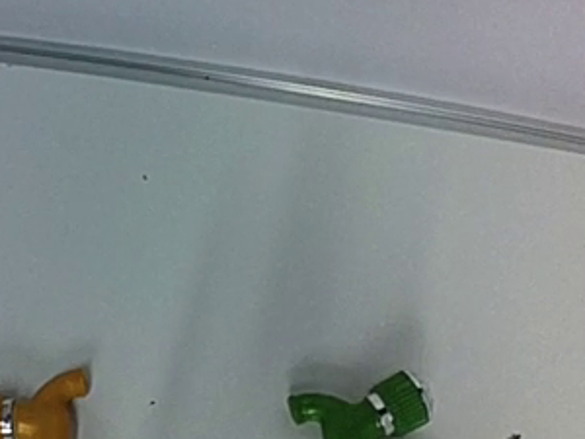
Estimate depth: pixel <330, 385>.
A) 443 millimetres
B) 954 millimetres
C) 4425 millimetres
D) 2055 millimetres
A
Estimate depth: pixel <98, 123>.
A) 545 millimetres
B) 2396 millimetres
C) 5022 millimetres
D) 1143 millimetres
A
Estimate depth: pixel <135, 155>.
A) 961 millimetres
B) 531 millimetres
B
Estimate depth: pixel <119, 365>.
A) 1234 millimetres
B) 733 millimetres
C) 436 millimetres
C
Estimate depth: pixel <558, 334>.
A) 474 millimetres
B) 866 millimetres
A
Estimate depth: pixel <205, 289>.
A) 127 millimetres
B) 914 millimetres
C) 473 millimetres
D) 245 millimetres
C
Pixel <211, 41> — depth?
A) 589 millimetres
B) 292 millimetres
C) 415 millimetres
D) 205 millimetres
A
